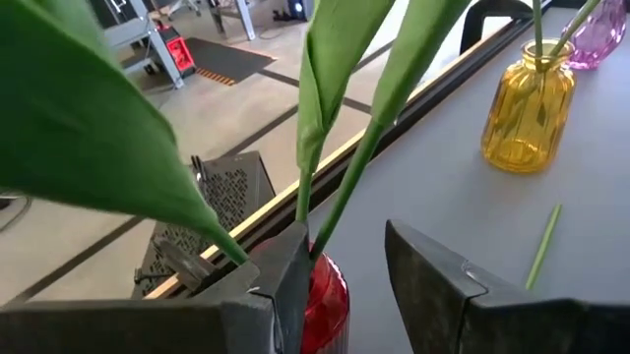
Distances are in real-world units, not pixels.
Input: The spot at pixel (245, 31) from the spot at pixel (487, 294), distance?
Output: It's about 353.6 cm.
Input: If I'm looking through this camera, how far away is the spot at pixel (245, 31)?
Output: Around 316.9 cm.
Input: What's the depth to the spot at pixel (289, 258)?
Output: 7.5 cm or so.
